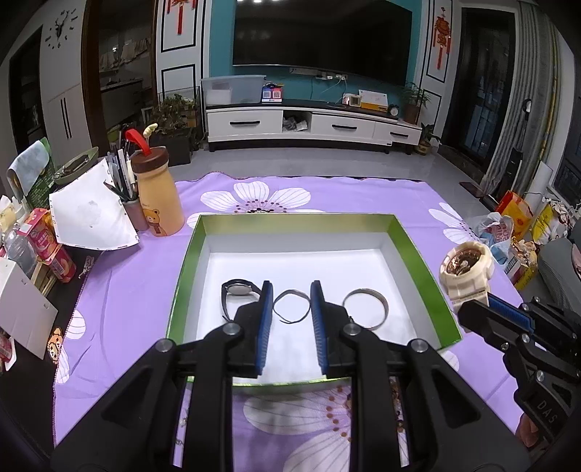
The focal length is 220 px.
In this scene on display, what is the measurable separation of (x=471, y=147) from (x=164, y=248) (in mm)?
3193

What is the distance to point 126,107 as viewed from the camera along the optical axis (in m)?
2.221

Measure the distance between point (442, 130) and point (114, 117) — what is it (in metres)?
4.309

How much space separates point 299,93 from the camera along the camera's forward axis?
5.808 ft

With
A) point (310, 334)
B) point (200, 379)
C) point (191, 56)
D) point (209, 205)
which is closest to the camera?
point (200, 379)

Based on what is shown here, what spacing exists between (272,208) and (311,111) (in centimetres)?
152.3

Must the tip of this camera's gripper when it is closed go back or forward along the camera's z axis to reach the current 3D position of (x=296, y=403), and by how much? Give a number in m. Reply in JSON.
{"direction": "forward", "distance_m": 0.043}

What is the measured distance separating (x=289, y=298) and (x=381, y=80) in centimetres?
226.2

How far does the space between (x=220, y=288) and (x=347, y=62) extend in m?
2.125

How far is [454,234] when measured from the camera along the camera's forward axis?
0.396 meters

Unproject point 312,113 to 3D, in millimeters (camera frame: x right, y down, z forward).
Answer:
(178, -943, 1633)

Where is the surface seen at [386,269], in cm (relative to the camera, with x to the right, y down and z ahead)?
(14.5, 6.0, 31.3)

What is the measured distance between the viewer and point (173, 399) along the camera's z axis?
0.162 feet

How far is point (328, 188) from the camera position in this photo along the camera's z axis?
19.24 inches

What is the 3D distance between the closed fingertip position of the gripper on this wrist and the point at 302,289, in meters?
0.160

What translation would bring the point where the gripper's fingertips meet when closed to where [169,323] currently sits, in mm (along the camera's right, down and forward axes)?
(-103, 45, 28)

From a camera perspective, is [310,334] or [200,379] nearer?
[200,379]

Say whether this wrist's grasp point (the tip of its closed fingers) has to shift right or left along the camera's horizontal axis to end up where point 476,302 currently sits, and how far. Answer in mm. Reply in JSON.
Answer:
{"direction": "right", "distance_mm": 106}

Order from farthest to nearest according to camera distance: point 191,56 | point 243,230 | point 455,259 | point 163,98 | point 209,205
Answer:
1. point 163,98
2. point 191,56
3. point 209,205
4. point 243,230
5. point 455,259

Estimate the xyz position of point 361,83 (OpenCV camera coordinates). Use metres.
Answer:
(0.689, -1.419, 1.739)

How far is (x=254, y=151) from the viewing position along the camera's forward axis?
1739 mm

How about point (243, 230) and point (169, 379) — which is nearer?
point (169, 379)

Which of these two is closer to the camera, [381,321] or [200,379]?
[200,379]

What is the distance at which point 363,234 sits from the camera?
1.055 feet

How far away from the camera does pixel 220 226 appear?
287 mm

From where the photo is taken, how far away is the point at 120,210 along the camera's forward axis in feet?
0.971

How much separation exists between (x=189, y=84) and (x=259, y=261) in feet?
6.404
